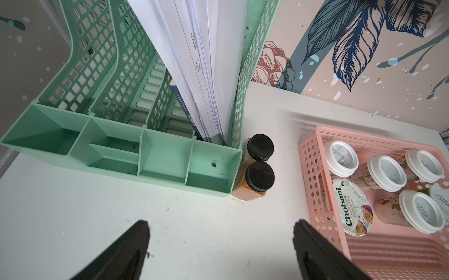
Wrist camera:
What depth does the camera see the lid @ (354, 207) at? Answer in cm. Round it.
The camera is separated from the lid @ (354, 207) by 30 cm.
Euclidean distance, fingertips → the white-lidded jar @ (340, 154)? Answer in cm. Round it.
The straight-line distance between the gripper tips and the white-lidded jar @ (340, 154) is 34 cm.
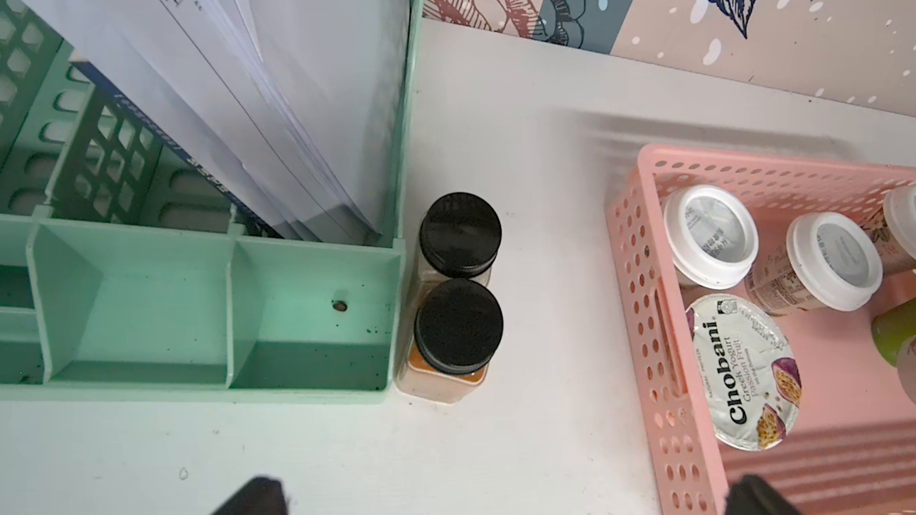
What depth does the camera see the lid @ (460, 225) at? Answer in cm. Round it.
The camera is separated from the lid @ (460, 225) by 25 cm.
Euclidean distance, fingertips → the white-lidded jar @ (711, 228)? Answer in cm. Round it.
The straight-line distance between the gripper tips and the white-lidded jar @ (711, 228) is 29 cm.
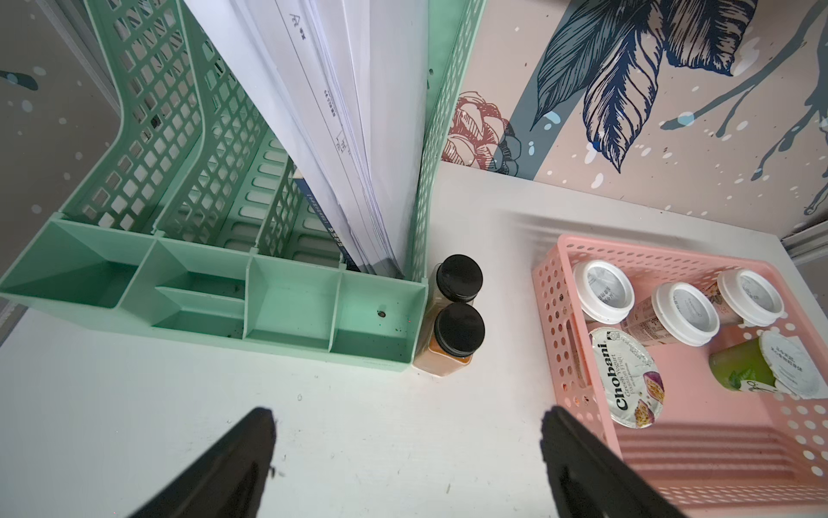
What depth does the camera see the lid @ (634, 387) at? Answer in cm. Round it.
The camera is separated from the lid @ (634, 387) by 31 cm.
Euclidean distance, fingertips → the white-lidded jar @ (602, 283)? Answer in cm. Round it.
The straight-line distance between the gripper tips and the white-lidded jar @ (602, 283) is 34 cm.
